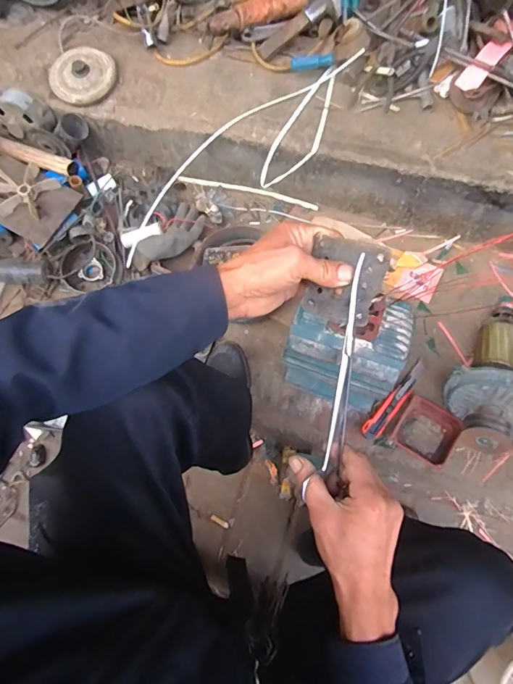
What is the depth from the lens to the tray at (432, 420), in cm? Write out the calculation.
Edges: (397, 418), (452, 447)
Actual span parallel to the image plane ≈ 11.9 cm
Span in the image = √((452 - 397)² + (447 - 418)²) = 62 px
Focal length ≈ 420 px
Distance from the camera = focal length × actual span / span in the image = 420 × 11.9 / 62 = 80.6 cm
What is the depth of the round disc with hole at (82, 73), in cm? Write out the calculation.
Edges: (48, 75), (117, 75)
Actual span parallel to the image plane ≈ 15.2 cm
Span in the image = 117 - 48 = 69 px
Distance from the camera = focal length × actual span / span in the image = 420 × 15.2 / 69 = 92.5 cm
